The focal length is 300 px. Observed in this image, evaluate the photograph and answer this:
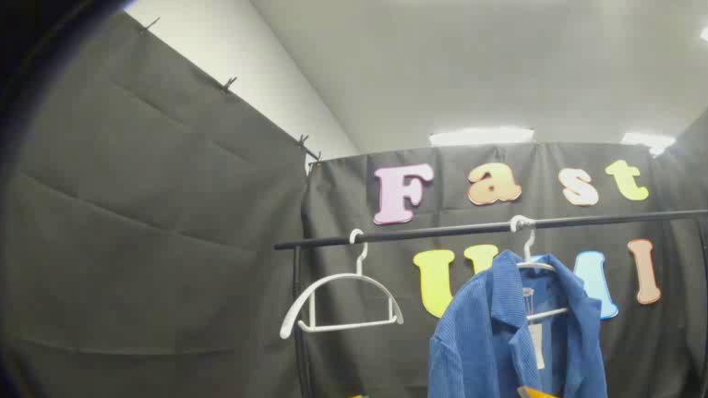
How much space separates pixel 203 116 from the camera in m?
1.064

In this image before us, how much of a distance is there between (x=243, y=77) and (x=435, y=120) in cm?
205.2

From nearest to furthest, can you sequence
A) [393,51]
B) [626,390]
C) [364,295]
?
[626,390]
[364,295]
[393,51]

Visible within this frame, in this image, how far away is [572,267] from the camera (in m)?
0.836

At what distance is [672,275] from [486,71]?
7.399ft

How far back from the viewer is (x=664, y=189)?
2.408 ft

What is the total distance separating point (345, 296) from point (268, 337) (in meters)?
0.378

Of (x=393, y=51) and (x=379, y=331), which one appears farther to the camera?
(x=393, y=51)

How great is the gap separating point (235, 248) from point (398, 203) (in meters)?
0.734

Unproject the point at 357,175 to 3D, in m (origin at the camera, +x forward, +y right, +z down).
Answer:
(1.503, 0.015, -0.133)

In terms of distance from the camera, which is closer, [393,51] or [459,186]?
[459,186]

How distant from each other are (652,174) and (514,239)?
0.776 metres

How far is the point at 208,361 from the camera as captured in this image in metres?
0.738

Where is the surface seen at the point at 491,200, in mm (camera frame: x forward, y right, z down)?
(1175, 587, -4)

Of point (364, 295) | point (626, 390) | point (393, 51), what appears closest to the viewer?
point (626, 390)

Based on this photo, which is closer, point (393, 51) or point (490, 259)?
point (490, 259)

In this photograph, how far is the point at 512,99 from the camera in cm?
237.8

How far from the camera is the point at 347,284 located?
1.189 metres

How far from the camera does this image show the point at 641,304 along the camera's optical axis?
614mm

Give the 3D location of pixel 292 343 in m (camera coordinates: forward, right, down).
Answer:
(1.060, -0.289, 0.643)

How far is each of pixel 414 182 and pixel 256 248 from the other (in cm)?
77.8

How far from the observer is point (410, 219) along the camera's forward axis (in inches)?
49.88

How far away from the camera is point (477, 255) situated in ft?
3.481
